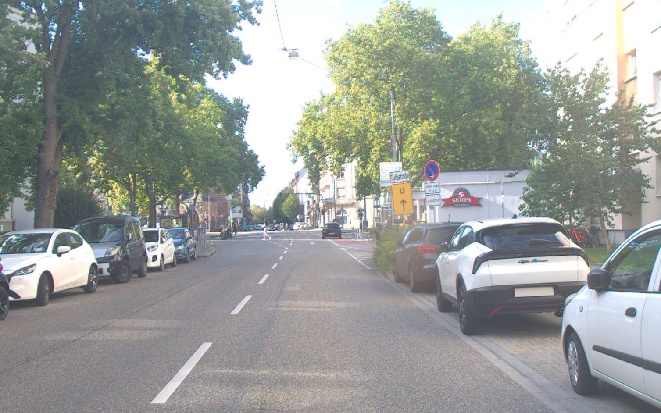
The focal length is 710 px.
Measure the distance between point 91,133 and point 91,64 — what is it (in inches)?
129

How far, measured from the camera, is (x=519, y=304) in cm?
925

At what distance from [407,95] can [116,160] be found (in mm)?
26717

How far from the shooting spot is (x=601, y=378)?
19.8ft

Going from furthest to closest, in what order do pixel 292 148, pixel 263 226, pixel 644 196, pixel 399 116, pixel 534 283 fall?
pixel 292 148
pixel 263 226
pixel 399 116
pixel 644 196
pixel 534 283

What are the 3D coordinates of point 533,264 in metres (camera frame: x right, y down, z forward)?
(2.67, 0.73, 9.30)

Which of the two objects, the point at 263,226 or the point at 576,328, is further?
the point at 263,226

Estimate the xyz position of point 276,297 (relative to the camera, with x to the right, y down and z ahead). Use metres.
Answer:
(-1.15, 1.83, 14.96)

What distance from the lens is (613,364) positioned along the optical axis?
5.73 m

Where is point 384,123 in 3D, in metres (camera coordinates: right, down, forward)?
(4.11, -6.02, 53.99)

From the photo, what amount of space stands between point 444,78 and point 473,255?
146ft

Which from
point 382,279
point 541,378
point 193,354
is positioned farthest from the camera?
point 382,279

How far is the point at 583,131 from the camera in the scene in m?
21.8

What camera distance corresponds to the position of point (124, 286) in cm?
1879

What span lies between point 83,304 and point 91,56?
15053mm

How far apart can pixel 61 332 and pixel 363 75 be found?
152 feet

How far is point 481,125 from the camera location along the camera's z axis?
181 feet

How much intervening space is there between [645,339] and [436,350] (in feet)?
12.3

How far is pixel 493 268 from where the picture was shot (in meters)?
9.37

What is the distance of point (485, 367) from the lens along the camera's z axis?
7.69 m

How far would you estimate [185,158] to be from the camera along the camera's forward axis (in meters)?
74.9

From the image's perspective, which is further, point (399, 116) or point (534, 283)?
point (399, 116)

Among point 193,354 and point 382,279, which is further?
point 382,279
